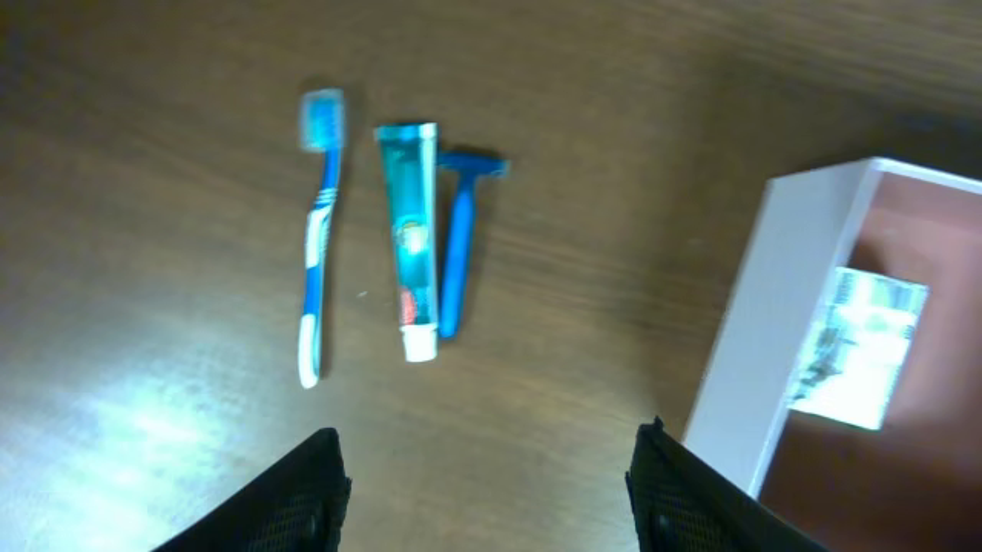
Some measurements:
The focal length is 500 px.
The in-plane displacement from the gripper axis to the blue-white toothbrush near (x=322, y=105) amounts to 10.4 centimetres to the left and 3.3 centimetres up.
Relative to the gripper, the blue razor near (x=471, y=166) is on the left.
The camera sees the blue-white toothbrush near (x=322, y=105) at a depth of 30.5 centimetres.
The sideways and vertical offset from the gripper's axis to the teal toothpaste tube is 5.2 centimetres to the left and 1.3 centimetres up.
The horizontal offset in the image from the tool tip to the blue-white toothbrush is 10.4 centimetres to the left.
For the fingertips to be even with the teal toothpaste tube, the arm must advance 24.1 centimetres.
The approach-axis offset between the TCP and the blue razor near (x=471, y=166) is 23.2 centimetres.
